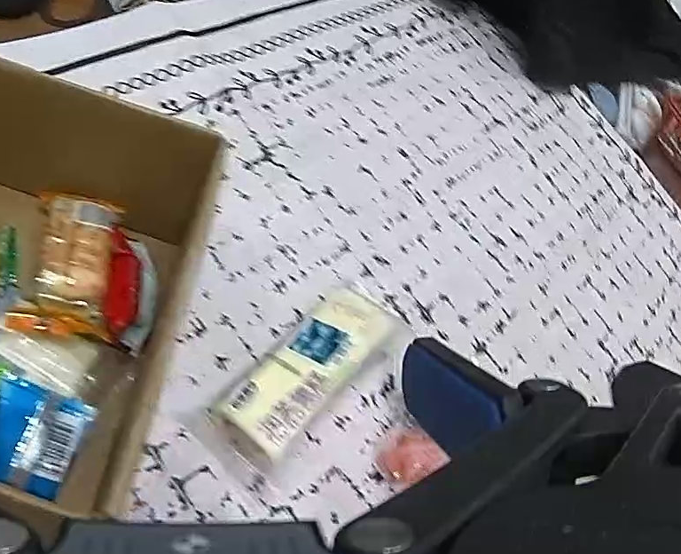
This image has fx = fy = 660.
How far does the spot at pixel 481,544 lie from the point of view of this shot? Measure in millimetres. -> The camera is 65 millimetres from the spot at pixel 481,544.
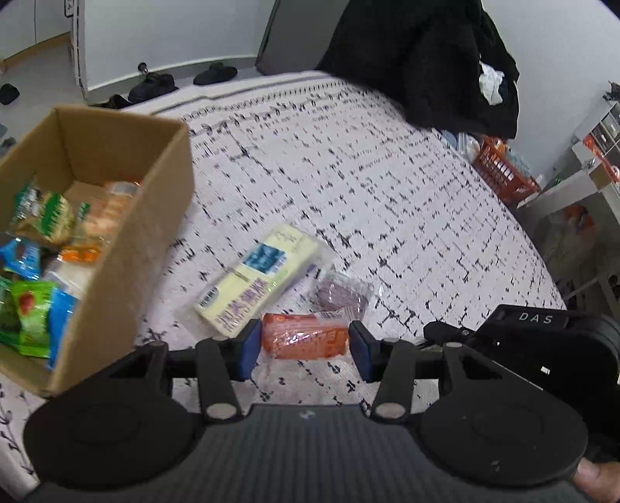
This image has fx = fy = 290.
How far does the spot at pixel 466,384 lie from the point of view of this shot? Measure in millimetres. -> The camera is 64 millimetres from the spot at pixel 466,384.
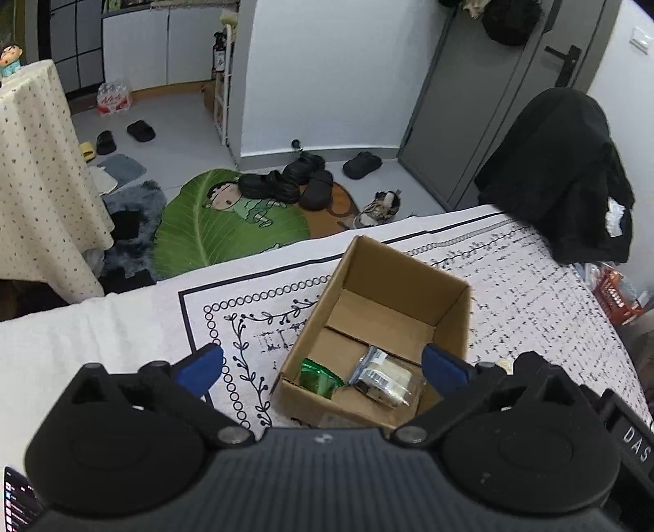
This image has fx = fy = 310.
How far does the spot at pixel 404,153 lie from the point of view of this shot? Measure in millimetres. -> The camera is 1556 millimetres from the spot at pixel 404,153.
